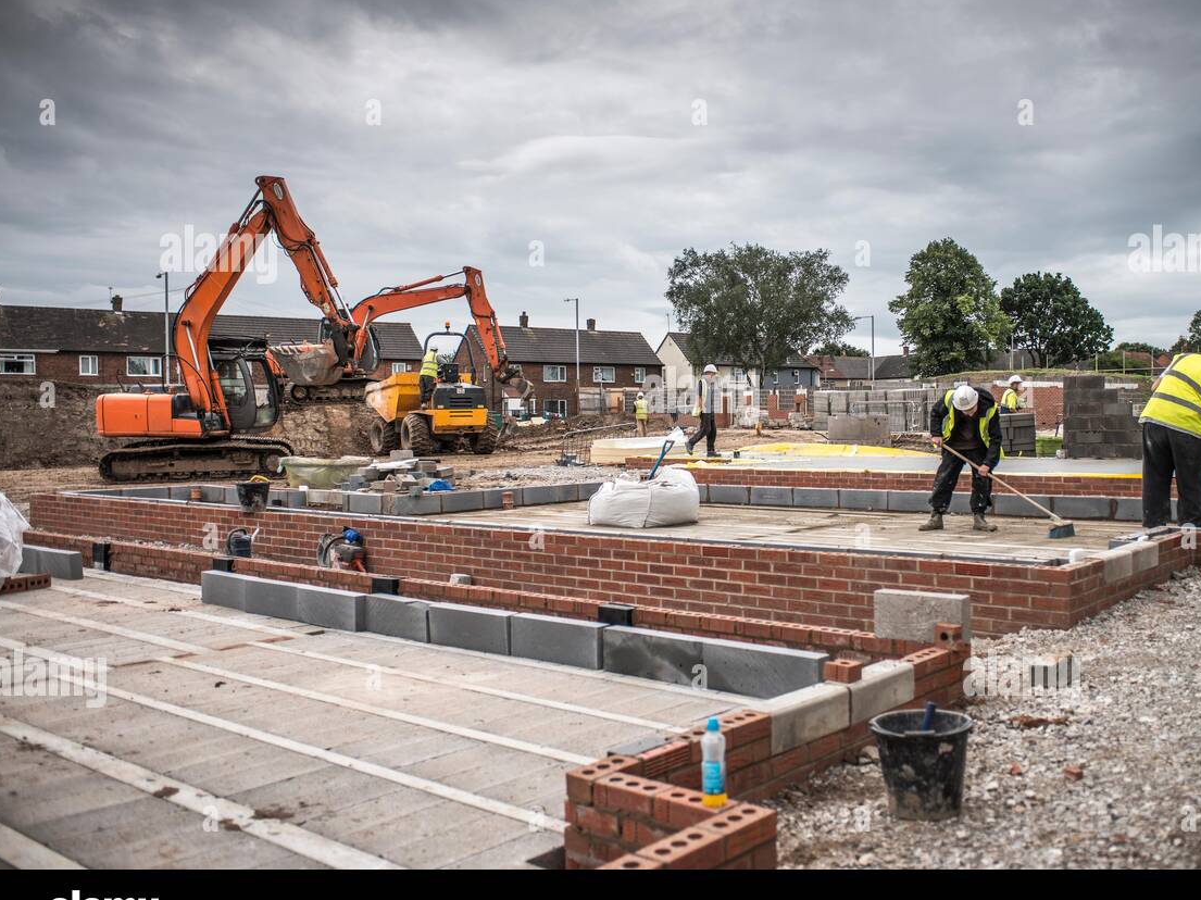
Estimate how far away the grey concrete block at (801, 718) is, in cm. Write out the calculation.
Edges: (771, 727), (849, 701)
Real size ~ 30.7 cm
Size in pixels = sqrt((849 - 771)**2 + (727 - 701)**2) = 82 px
Focal length ~ 980 px
Depth = focal length * real size / size in pixels = 980 * 30.7 / 82 = 366.9 cm
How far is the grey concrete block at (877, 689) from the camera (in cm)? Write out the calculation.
Edges: (847, 688), (915, 688)
Real size ~ 27.6 cm
Size in pixels = 915 - 847 = 68 px
Depth = focal length * real size / size in pixels = 980 * 27.6 / 68 = 397.8 cm
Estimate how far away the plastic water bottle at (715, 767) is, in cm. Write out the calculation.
Edges: (712, 716), (714, 808)
Real size ~ 26.8 cm
Size in pixels = sqrt((714 - 712)**2 + (808 - 716)**2) = 92 px
Depth = focal length * real size / size in pixels = 980 * 26.8 / 92 = 285.5 cm
